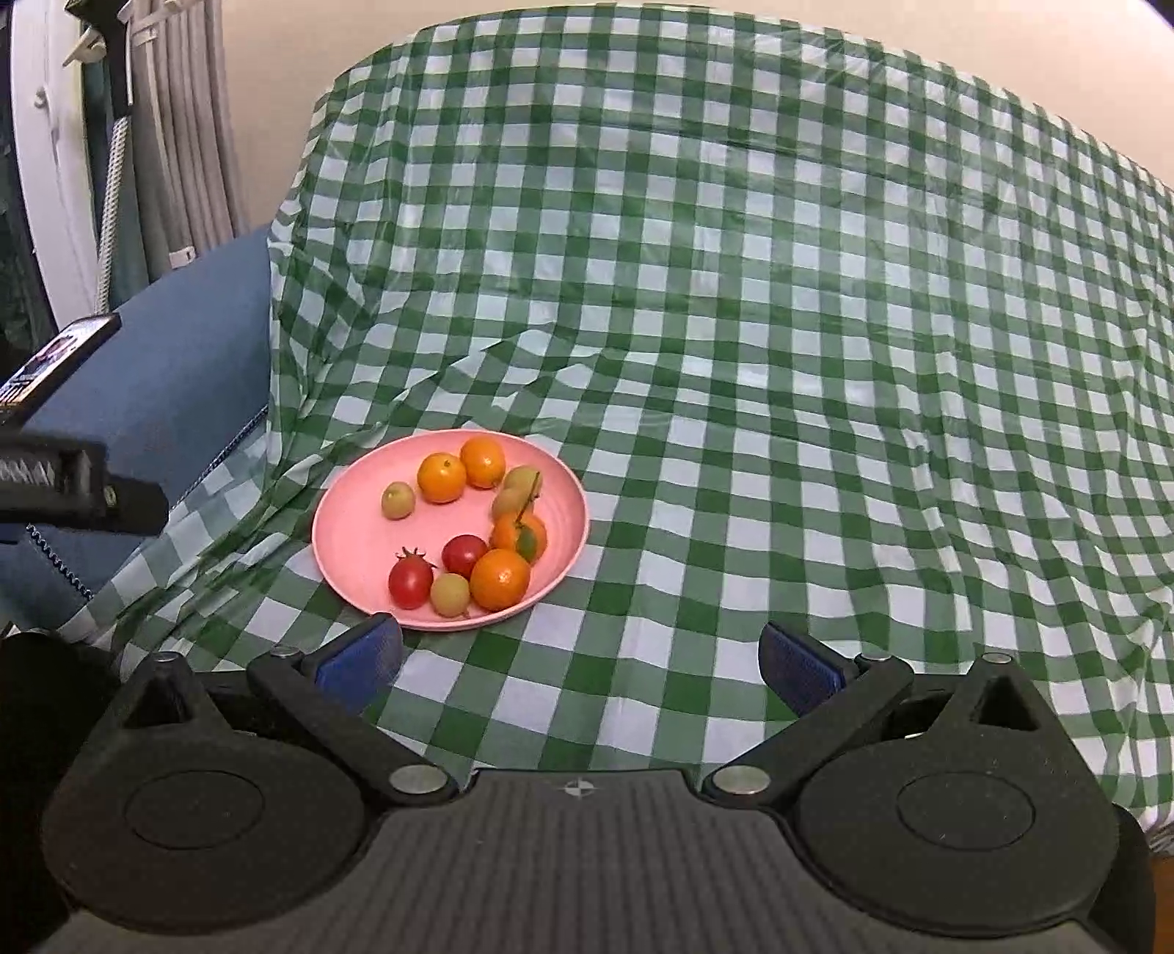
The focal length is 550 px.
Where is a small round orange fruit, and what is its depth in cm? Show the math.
Pixel: (442, 472)
Opposite edges: (441, 452), (441, 503)
Size in pixels = 503 - 452 = 51 px
Physical size: about 3.9 cm
Depth = focal length * physical size / size in pixels = 550 * 3.9 / 51 = 42.1 cm
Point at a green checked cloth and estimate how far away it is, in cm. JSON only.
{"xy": [833, 316], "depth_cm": 57.0}
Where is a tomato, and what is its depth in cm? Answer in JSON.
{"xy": [409, 581], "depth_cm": 33.0}
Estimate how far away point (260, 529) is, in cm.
37.1
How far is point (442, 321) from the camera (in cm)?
60.0
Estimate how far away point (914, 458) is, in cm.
47.6
